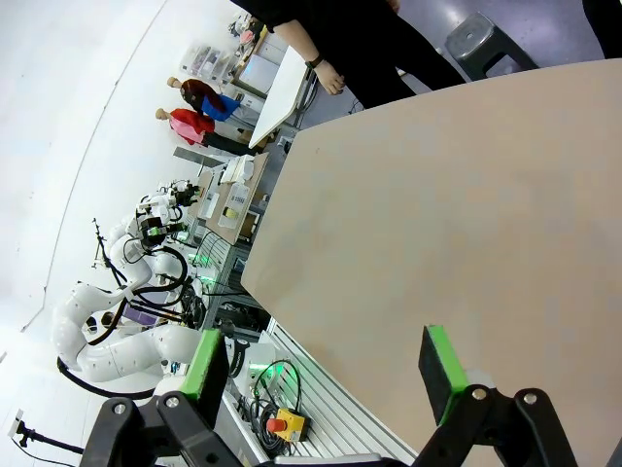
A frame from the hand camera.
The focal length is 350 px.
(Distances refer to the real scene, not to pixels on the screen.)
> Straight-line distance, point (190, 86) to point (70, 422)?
Approximately 4.296 m.
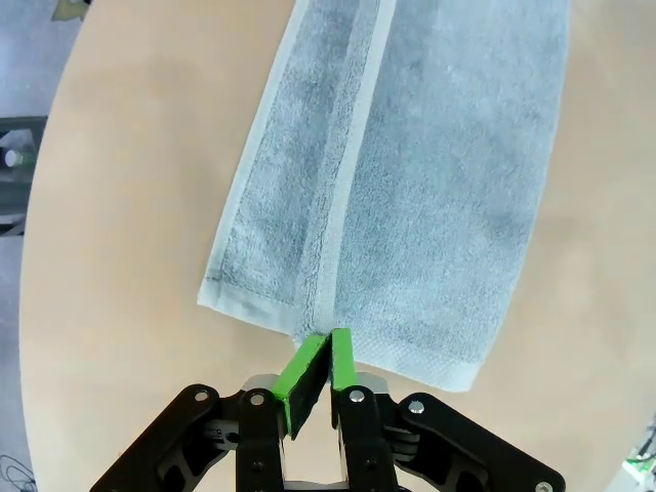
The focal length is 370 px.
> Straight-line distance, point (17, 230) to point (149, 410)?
Approximately 1.174 m.
